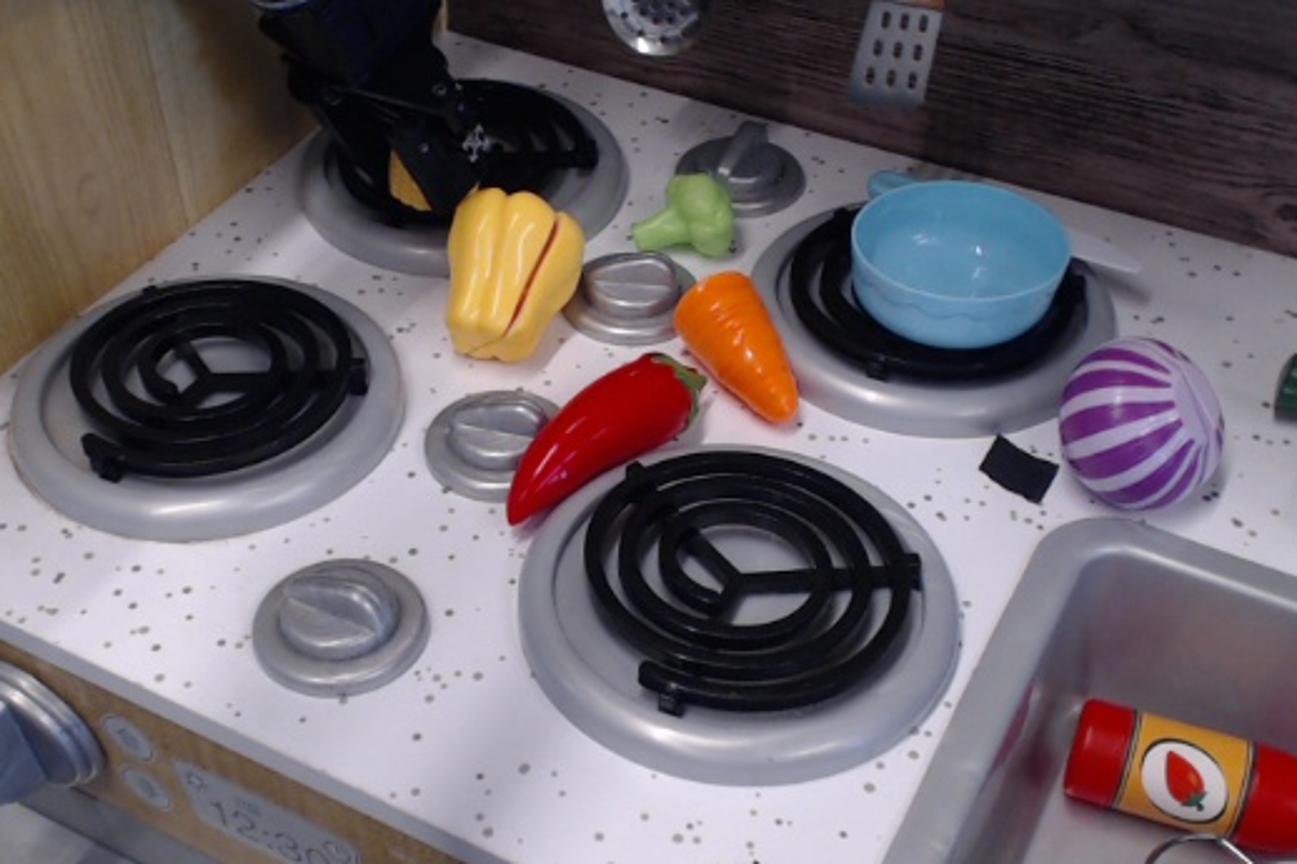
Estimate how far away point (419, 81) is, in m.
0.525
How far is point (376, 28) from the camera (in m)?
0.523
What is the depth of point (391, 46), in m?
0.532
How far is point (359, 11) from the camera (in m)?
0.514
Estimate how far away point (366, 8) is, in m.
0.516
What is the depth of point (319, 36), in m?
0.514
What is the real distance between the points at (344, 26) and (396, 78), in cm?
2.6
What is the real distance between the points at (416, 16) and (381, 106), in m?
0.035
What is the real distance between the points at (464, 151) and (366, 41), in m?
0.049
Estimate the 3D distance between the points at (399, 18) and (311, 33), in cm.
3.2
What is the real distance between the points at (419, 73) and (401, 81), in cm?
0.7
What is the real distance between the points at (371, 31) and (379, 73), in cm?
1.6
